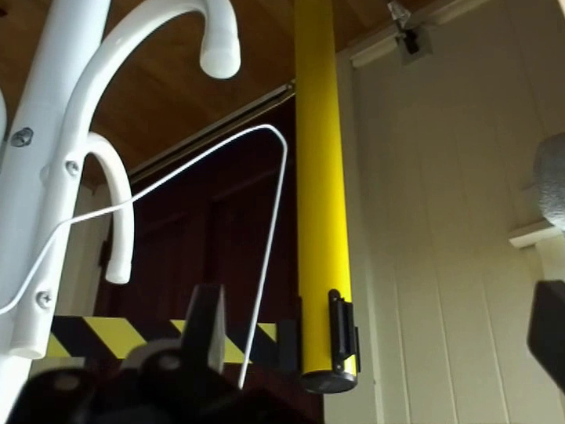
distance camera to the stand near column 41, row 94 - 36.9 cm
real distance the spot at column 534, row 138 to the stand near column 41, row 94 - 102.3 cm
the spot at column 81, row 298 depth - 189.4 cm
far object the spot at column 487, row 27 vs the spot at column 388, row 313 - the spot at column 487, row 27
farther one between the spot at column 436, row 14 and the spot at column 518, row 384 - the spot at column 436, row 14
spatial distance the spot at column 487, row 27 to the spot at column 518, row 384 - 84.4 cm
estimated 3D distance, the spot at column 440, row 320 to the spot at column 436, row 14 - 79.3 cm
